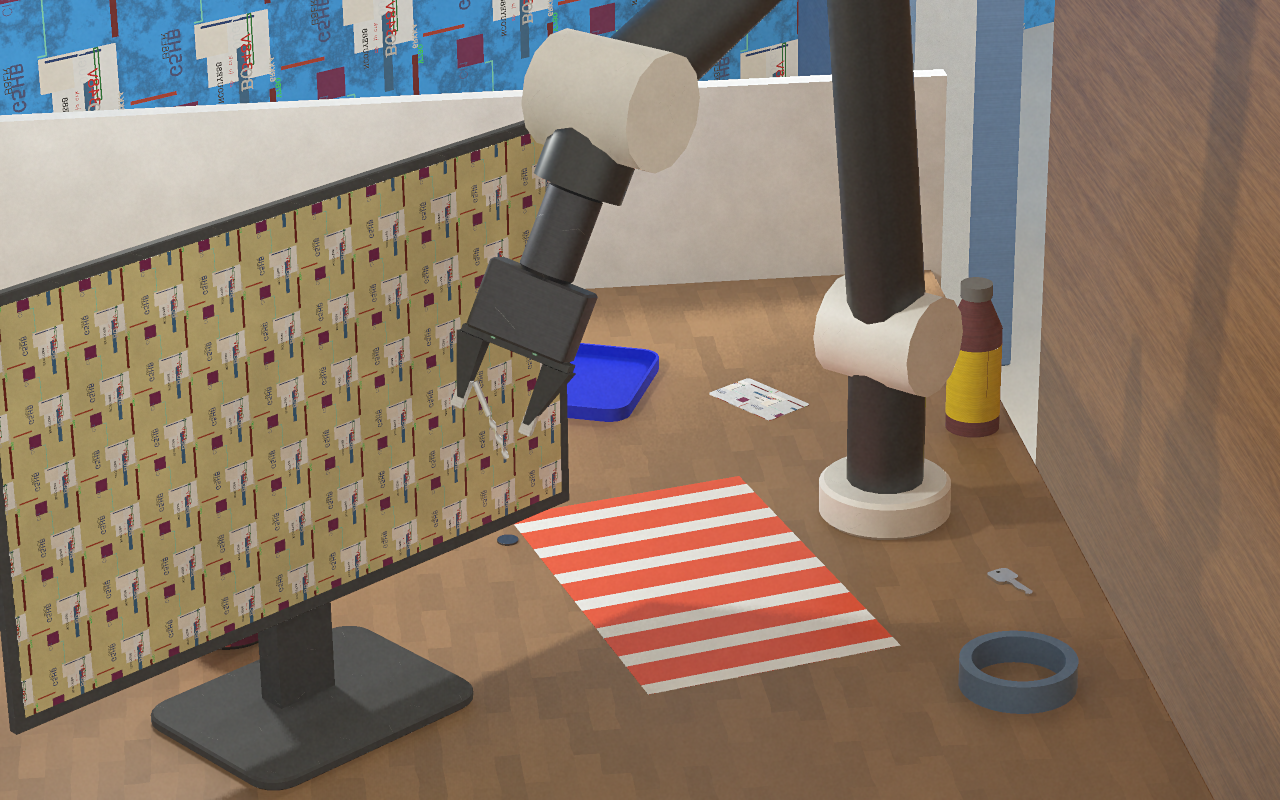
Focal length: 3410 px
- range to the card seen at [759, 399]: 3.3 metres.
- distance from point [135, 620] to the card seen at [759, 399]: 0.9 metres.
- deeper object, point [866, 478] vs the monitor seen at [265, 456]: Point [866, 478].
- the tray seen at [609, 381] distance from lens: 3.3 metres.
- depth to point [628, 723]: 2.7 metres.
